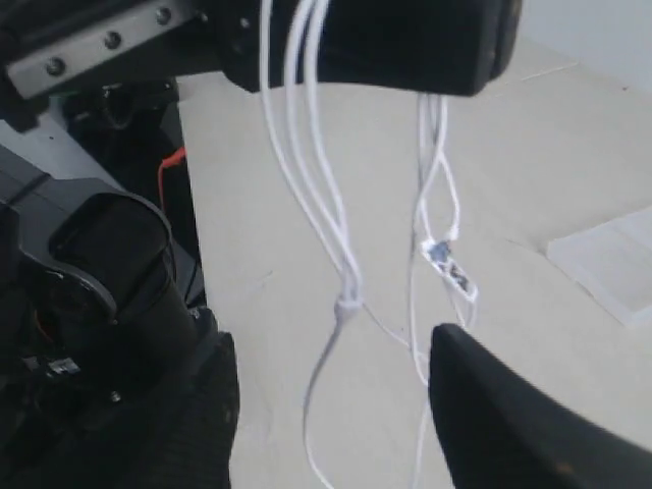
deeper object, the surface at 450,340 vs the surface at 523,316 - the surface at 523,316
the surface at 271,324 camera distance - 52.1 cm
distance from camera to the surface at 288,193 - 70.7 cm
